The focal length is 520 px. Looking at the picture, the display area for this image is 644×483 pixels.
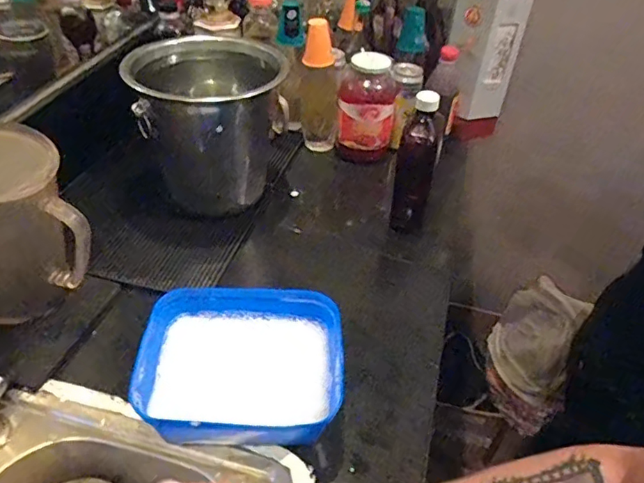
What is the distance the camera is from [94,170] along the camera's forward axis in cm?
75.5

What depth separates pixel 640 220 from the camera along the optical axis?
113.7 cm

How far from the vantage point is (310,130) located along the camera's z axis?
99.3 cm

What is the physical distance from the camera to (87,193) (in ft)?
2.494

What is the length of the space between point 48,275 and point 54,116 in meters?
0.247

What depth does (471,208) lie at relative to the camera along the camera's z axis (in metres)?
1.308

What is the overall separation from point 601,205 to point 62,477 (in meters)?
1.138

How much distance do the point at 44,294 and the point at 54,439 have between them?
0.185 meters

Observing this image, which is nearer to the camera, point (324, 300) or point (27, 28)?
point (324, 300)

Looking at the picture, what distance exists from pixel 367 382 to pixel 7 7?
1032 millimetres

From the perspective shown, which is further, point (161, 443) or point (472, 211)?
point (472, 211)

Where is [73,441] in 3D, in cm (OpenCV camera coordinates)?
(-25.6, 20.6, 53.4)

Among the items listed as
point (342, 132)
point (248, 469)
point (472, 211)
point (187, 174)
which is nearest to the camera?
point (248, 469)

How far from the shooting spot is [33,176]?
52.1 centimetres

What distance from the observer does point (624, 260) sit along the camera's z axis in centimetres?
128.0

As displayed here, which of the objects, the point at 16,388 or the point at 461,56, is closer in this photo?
the point at 16,388

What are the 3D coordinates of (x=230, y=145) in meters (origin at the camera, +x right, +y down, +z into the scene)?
(-0.131, -0.137, 0.737)

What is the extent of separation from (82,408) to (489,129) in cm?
88.3

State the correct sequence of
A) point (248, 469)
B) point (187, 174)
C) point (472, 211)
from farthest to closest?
point (472, 211)
point (187, 174)
point (248, 469)

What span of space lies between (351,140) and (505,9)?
34.8 cm

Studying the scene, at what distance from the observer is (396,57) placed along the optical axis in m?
0.970

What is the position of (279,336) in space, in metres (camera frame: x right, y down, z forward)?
(-0.050, 0.113, 0.615)

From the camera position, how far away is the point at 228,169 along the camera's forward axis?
75.5 cm
